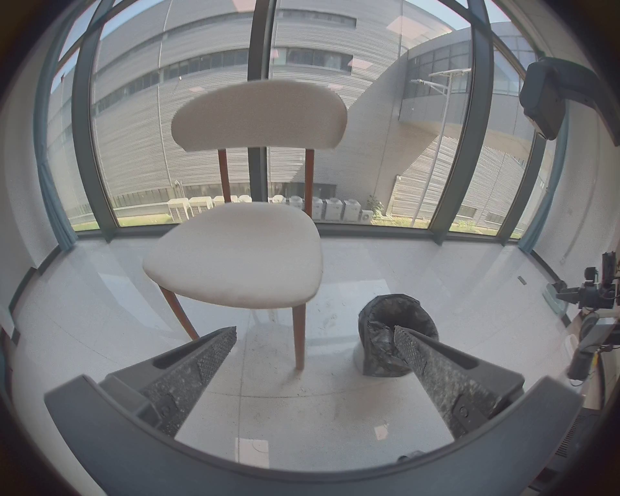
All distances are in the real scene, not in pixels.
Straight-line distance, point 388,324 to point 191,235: six hundred nineteen millimetres.
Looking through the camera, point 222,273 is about two hundred sixty millimetres away.
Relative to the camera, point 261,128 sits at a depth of three hundred seventy-nine millimetres.
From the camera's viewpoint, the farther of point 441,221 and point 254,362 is point 441,221.
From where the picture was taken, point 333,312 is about seven hundred eighteen millimetres away.
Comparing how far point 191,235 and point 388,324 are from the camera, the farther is point 388,324.
